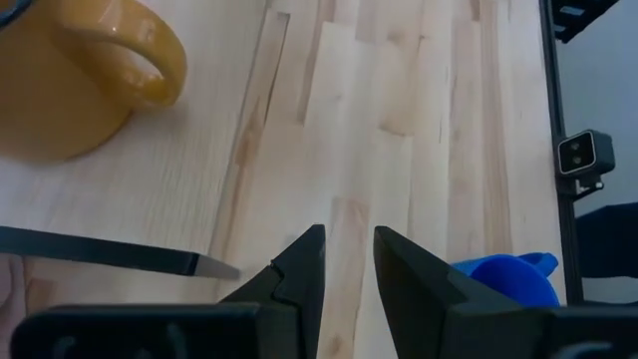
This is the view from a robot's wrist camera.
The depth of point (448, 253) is 14.0 inches.
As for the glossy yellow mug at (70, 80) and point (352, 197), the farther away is point (352, 197).
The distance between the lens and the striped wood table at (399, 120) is 15.6 inches.
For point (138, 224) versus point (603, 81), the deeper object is point (603, 81).
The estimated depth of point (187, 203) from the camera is 7.3 inches.
